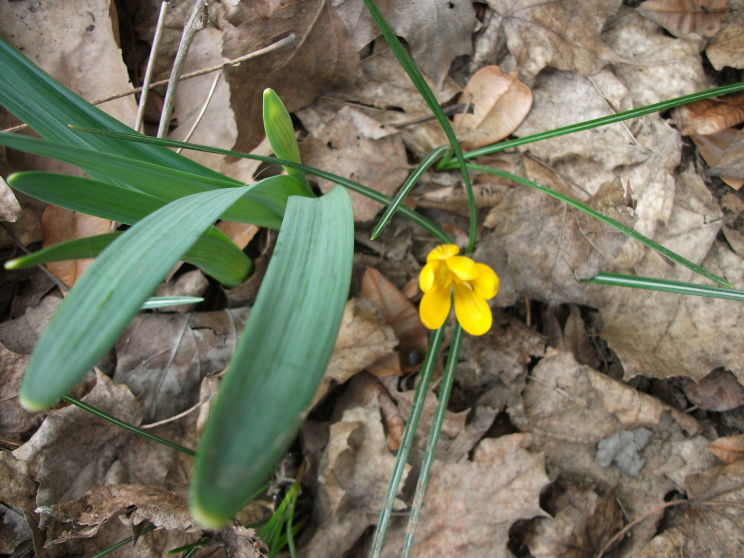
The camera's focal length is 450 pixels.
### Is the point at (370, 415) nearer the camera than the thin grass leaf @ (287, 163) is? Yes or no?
No

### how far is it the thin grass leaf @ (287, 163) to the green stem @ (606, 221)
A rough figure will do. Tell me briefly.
About 93 mm apart.

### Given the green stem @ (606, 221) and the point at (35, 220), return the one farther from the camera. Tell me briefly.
The point at (35, 220) is the farther one.

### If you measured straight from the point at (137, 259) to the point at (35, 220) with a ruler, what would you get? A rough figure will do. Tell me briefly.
Approximately 105 mm.

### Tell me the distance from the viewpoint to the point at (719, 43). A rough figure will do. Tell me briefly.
161 mm from the camera.

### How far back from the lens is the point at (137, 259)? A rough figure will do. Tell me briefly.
Its depth is about 80 mm.

